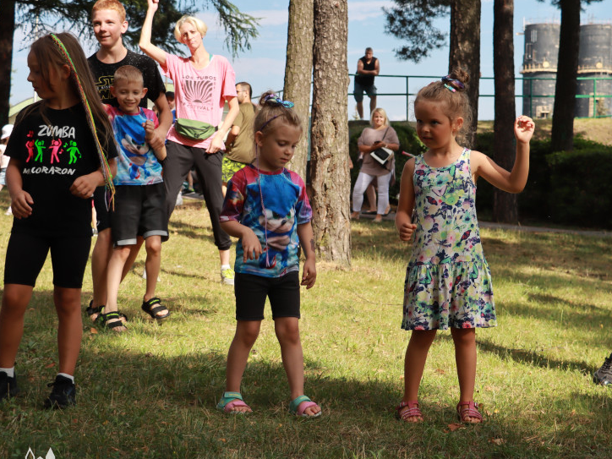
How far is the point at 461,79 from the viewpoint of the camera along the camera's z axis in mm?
4150

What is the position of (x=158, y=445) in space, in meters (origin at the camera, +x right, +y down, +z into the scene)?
(-0.64, 0.94, 3.46)

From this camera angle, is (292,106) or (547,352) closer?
(292,106)

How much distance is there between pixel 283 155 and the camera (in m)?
3.98

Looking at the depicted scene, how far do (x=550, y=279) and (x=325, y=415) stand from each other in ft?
19.2

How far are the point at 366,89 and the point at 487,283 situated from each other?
20.3 meters

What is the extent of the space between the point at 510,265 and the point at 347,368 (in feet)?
19.0

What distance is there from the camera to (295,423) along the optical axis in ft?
12.7

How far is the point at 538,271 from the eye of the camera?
9.66 meters

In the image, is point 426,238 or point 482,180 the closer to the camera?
point 426,238

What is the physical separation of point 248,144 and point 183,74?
4.14 metres

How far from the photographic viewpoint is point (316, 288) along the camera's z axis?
7.71m

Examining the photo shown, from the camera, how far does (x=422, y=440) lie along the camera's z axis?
3715 mm

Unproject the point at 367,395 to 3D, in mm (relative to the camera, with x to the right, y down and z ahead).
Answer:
(351, 948, 4487)

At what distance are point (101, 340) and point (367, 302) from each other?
8.91 ft

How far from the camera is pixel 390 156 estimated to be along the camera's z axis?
14.3 metres

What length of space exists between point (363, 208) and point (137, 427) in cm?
1307

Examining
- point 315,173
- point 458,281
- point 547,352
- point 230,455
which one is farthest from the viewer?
point 315,173

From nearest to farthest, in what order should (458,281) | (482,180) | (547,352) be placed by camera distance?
(458,281) < (547,352) < (482,180)

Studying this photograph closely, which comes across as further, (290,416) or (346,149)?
(346,149)

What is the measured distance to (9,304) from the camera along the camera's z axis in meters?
3.92

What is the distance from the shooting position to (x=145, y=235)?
19.3 feet

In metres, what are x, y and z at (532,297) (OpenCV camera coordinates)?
(2.34, 0.70, 8.01)
